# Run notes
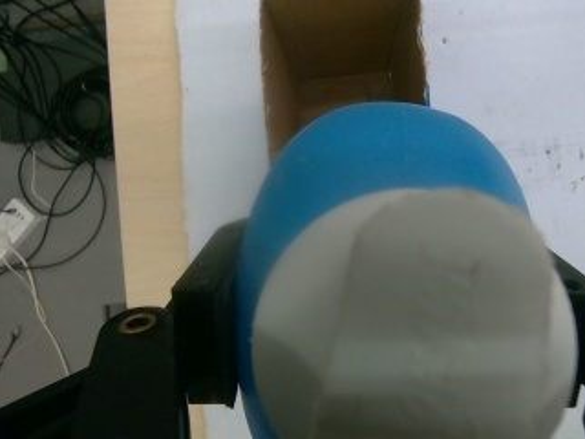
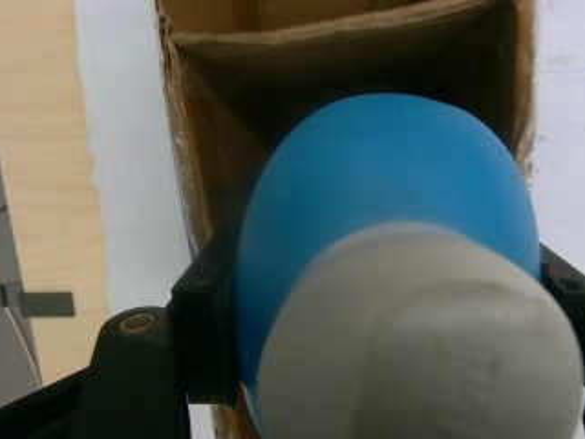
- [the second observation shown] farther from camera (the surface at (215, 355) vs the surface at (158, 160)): The surface at (158, 160)
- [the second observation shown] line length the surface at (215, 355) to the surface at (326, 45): 95 mm
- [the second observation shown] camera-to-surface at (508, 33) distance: 104 mm
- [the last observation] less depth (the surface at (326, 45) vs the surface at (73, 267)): The surface at (326, 45)
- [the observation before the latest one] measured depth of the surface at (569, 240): 365 mm
